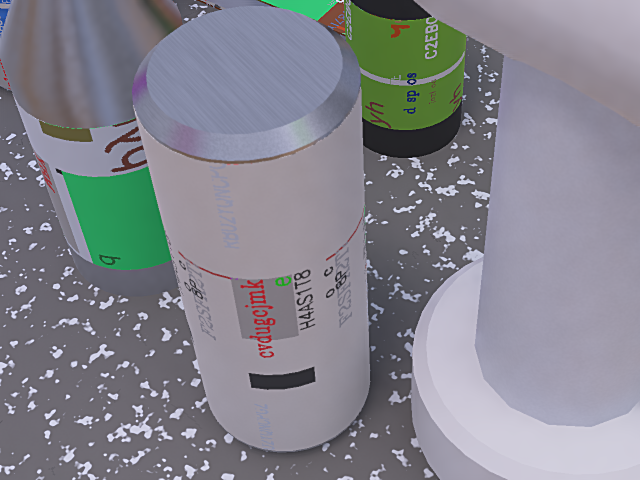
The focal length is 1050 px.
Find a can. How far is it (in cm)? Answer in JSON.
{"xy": [264, 216], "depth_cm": 23.9}
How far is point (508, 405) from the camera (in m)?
0.29
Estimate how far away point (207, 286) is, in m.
0.26
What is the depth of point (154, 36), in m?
0.30
